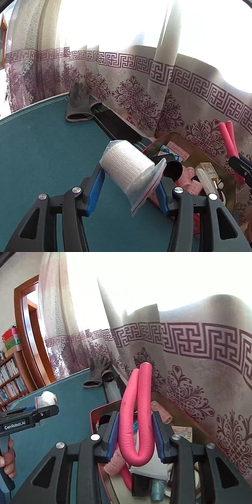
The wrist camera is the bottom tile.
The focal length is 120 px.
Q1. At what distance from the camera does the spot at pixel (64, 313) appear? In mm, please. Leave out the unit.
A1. 604

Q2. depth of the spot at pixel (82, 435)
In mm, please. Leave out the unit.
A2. 264

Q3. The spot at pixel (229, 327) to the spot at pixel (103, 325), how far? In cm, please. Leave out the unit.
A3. 42.6

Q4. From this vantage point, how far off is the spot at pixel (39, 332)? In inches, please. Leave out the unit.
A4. 55.7

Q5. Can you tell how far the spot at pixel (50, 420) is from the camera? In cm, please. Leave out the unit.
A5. 33.5

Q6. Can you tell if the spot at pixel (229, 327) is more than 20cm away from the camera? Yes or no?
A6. no

